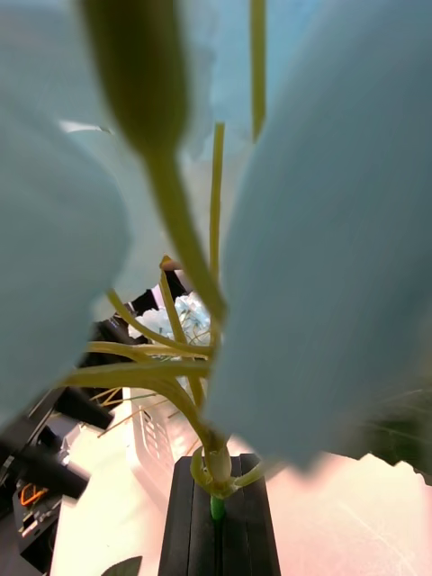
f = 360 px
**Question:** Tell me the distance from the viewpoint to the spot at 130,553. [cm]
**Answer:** It's 49.9 cm away.

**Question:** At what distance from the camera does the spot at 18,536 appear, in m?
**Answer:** Approximately 1.568 m.

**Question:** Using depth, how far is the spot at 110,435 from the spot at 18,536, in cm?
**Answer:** About 127.7 cm, straight-line.

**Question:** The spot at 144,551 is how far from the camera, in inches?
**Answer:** Around 19.3 in.

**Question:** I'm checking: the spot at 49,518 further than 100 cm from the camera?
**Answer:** Yes.

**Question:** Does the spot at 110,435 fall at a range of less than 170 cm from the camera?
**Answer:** Yes.

